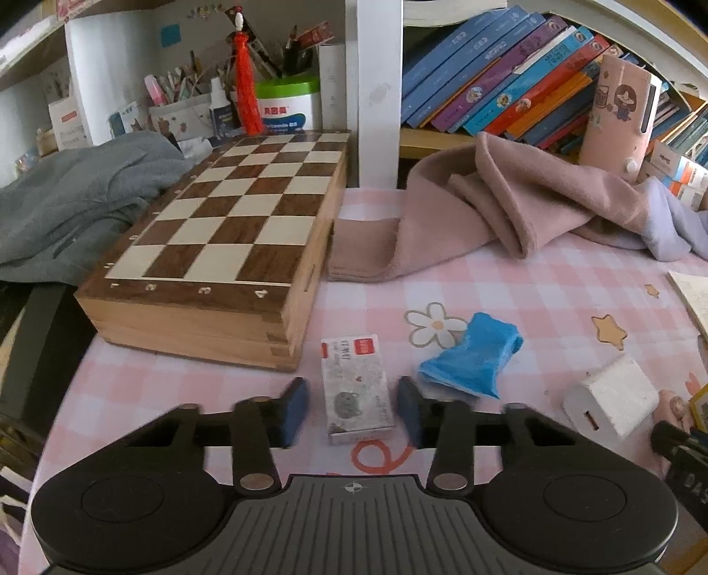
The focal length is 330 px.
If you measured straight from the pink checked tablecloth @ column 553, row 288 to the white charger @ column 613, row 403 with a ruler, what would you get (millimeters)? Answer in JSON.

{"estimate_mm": 117}

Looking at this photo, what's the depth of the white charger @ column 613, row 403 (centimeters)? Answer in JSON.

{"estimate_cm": 12.8}

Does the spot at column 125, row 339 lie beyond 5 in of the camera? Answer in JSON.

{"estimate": true}

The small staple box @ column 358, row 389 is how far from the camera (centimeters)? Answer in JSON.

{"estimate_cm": 15.5}

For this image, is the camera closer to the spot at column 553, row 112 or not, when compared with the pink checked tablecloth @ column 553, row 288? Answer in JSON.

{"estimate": false}

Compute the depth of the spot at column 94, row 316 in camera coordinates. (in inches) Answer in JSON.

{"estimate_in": 6.5}

